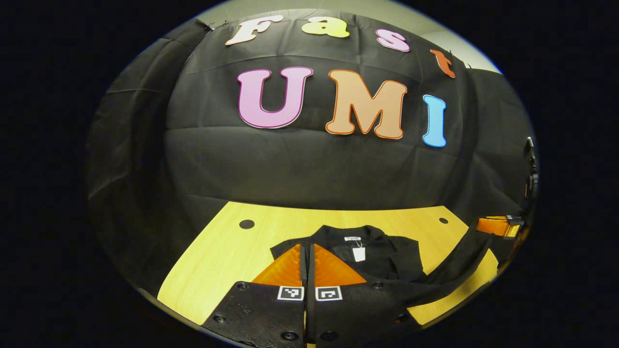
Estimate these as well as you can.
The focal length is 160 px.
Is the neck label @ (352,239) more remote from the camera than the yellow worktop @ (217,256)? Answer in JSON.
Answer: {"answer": true}
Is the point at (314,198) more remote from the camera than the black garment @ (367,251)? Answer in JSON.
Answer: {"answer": true}
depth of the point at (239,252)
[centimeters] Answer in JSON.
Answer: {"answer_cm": 31.8}
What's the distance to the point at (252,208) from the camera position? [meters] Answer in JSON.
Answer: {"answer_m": 0.538}
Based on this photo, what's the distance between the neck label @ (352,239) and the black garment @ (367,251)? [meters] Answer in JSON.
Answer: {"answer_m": 0.070}
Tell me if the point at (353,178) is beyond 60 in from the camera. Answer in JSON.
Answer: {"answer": false}
